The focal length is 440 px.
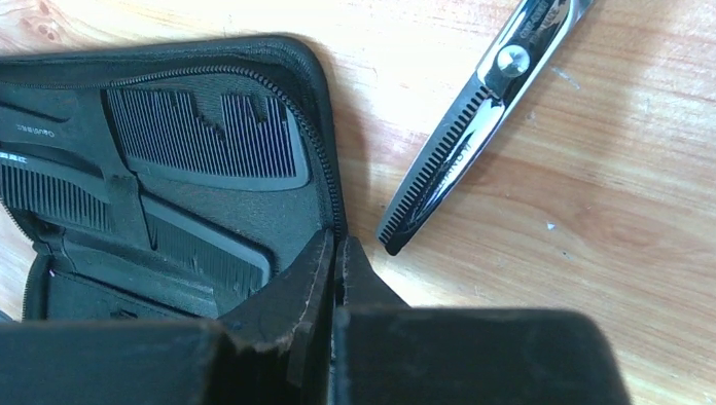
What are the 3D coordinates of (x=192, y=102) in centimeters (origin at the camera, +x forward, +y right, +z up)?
(14.8, -5.6, 3.4)

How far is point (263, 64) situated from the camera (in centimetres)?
13.2

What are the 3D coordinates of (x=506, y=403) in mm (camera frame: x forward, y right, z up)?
(30, 10, -14)

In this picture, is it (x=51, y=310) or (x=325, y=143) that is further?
(x=51, y=310)

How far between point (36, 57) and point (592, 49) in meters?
0.218

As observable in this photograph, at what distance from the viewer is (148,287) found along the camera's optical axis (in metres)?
0.226

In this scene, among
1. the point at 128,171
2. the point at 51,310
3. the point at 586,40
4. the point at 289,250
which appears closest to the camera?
the point at 586,40

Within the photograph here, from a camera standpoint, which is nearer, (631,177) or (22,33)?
(631,177)

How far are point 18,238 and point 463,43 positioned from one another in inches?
12.99

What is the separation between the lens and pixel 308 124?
130 mm

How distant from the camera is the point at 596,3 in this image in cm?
9.2

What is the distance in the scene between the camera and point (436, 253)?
140 millimetres

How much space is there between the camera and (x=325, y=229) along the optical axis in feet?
0.483

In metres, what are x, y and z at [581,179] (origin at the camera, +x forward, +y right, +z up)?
(0.110, 0.056, 0.006)

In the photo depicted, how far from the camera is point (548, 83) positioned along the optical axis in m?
0.103

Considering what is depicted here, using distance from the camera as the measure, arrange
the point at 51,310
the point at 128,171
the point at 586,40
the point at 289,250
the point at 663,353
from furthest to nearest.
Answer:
1. the point at 51,310
2. the point at 128,171
3. the point at 289,250
4. the point at 663,353
5. the point at 586,40

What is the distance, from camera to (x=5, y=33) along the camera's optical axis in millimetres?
201

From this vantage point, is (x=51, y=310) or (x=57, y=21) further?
(x=51, y=310)

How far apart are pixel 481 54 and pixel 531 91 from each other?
1.5cm

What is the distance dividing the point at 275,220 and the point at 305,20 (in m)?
0.070

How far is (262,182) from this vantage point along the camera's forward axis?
151 millimetres

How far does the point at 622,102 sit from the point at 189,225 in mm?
157
